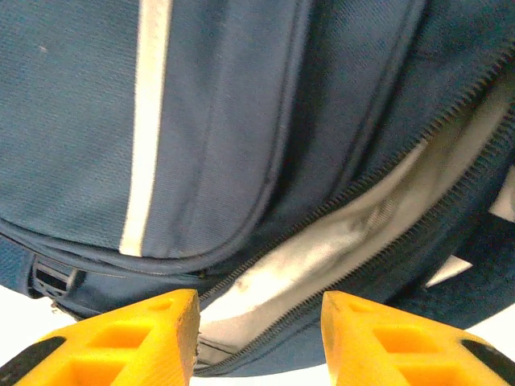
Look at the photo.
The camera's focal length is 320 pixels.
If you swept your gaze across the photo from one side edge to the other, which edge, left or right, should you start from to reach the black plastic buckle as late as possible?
right
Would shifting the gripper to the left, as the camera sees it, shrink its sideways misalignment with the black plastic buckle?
yes
